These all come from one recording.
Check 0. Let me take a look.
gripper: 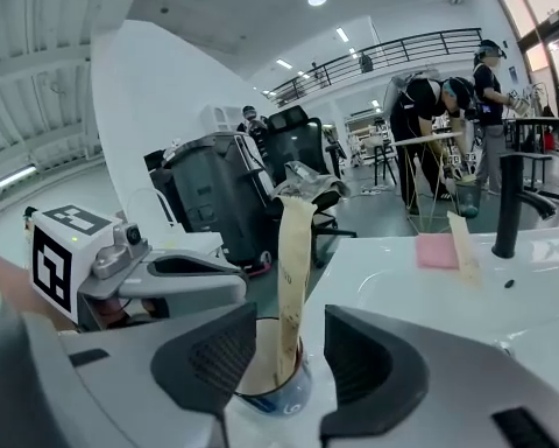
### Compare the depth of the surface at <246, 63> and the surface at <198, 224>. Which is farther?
the surface at <246, 63>

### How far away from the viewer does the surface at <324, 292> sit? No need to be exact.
~0.3 m

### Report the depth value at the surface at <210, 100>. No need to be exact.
~2.4 m

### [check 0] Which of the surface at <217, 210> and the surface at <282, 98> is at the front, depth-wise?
the surface at <217, 210>

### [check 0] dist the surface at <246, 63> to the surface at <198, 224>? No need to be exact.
~4.8 m

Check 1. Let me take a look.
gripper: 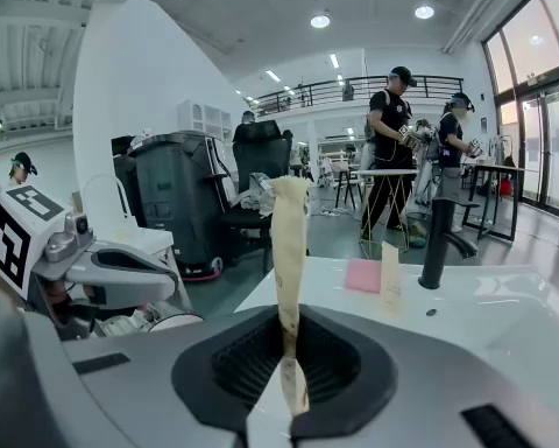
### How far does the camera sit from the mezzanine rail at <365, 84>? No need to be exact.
~4.3 m

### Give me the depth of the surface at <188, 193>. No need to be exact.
~1.1 m

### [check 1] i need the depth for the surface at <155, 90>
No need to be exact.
~1.8 m

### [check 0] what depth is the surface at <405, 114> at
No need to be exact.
~1.1 m

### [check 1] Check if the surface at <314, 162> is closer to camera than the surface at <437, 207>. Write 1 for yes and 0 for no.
0

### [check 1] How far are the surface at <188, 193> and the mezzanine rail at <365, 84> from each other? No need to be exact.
~6.1 m

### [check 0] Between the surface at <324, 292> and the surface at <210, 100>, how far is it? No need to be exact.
~3.3 m

